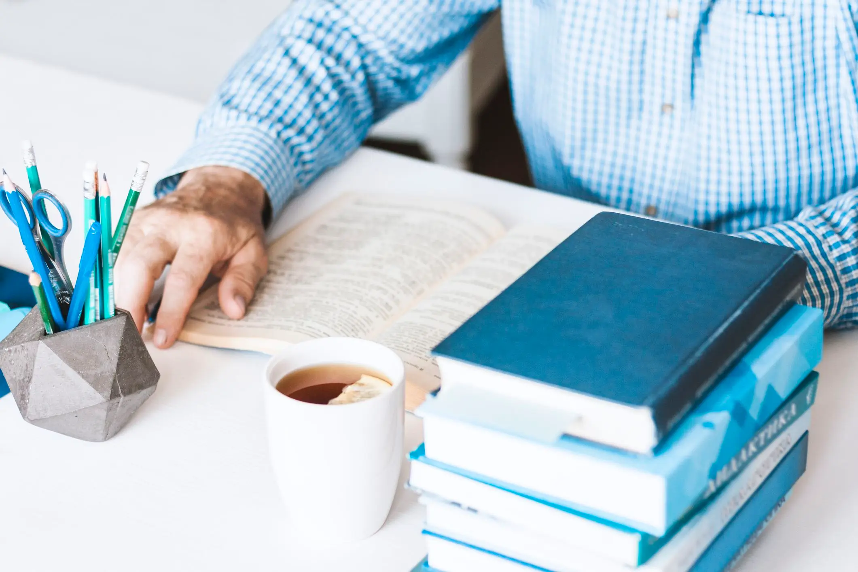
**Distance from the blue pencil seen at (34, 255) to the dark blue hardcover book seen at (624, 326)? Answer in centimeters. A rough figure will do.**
36 cm

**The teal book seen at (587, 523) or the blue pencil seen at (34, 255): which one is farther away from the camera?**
the blue pencil

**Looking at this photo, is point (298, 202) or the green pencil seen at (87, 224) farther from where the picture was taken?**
point (298, 202)

